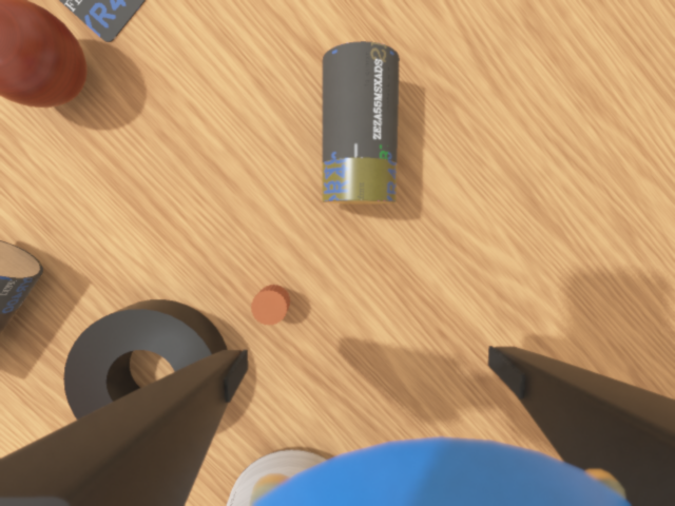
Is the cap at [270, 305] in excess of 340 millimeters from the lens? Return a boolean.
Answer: false
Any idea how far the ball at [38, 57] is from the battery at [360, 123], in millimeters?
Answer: My estimate is 124 millimeters.
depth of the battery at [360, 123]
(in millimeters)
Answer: Roughly 136 millimeters.
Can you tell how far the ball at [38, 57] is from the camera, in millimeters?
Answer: It's about 131 millimeters away.
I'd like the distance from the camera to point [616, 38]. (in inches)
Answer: The depth is 6.6 inches.
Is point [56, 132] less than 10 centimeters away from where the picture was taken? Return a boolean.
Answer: false
